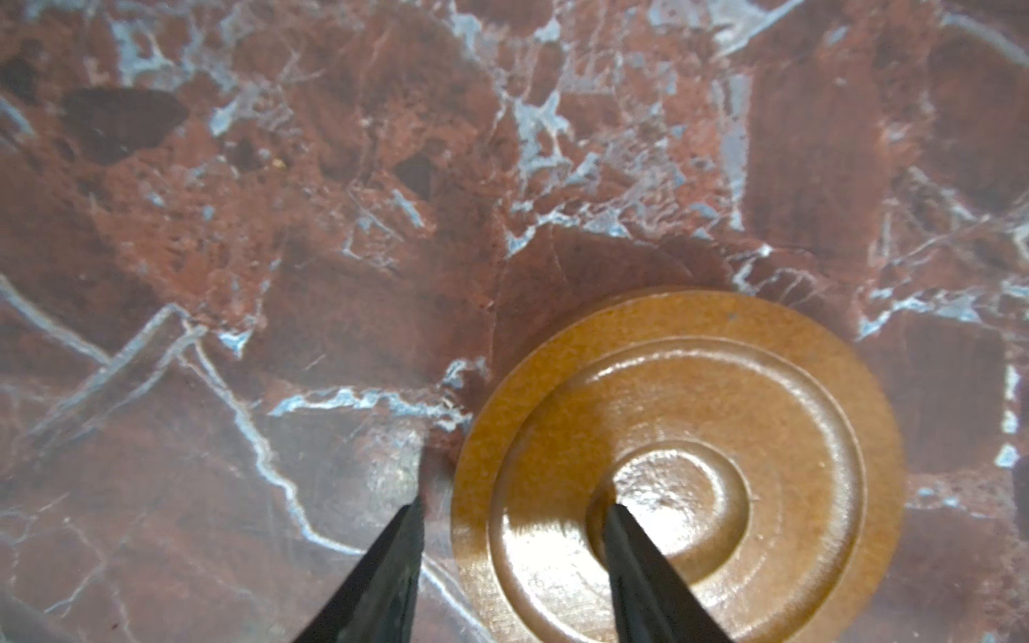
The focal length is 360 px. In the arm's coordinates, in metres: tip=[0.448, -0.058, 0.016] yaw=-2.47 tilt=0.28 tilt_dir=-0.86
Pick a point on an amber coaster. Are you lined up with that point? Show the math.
Amber coaster: at (695, 462)
Spot straight below the gripper: (510, 529)
Offset right in the image ≈ 0.044 m
Offset up in the image ≈ 0.020 m
Image right, in the arm's axes = (cos(yaw), sin(yaw)) = (cos(-2.47), sin(-2.47)) = (-0.783, -0.622)
Image up, in the arm's axes = (-sin(yaw), cos(yaw)) = (0.622, -0.783)
Move = offset right × image right + offset up × image up = 0.044 × (-0.783, -0.622) + 0.020 × (0.622, -0.783) = (-0.022, -0.043) m
Goal = tip + move = (0.448, -0.058) + (-0.022, -0.043) = (0.426, -0.101) m
Distance to move = √((-0.022)² + (-0.043)²) = 0.048 m
Lined up (within 0.02 m)? 0.048 ≥ 0.02, so no
